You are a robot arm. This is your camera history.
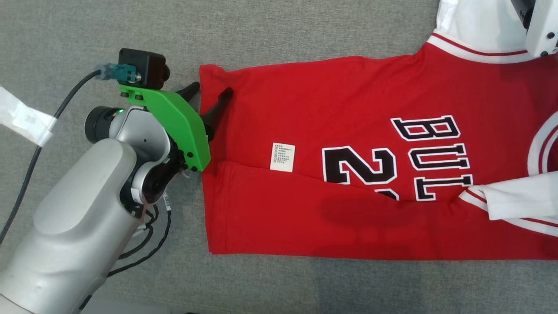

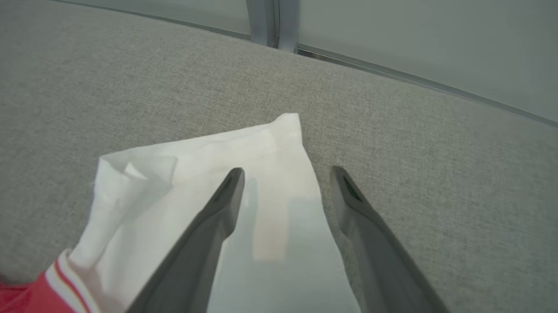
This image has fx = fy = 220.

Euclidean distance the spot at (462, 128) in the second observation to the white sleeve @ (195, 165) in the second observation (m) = 0.206
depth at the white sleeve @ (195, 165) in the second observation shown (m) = 0.142
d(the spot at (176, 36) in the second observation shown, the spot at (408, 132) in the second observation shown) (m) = 0.216
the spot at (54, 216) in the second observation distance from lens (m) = 0.126
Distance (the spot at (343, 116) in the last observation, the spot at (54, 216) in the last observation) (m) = 0.205
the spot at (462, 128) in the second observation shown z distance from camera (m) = 0.168
